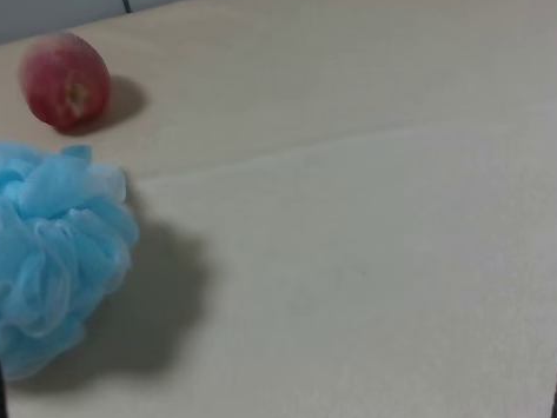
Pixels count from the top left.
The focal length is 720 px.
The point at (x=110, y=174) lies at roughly 16.8 inches from the camera.
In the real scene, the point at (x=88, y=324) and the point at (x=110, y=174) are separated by 3.8 inches, point to point.
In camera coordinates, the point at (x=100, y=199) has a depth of 16.1 inches.
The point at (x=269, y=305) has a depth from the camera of 17.4 inches.
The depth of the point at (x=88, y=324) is 17.6 inches.
